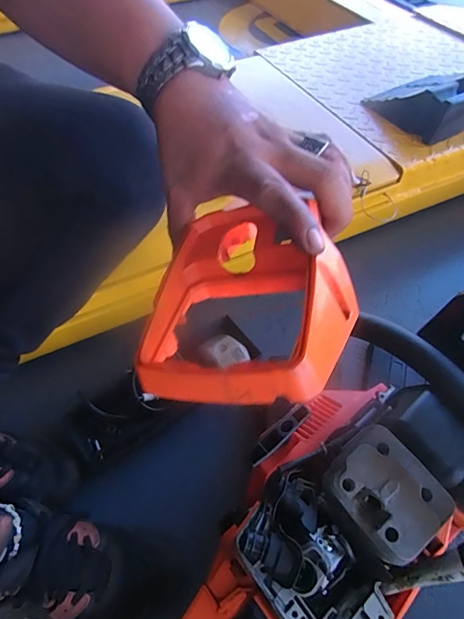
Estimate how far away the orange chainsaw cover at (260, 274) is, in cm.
24.8
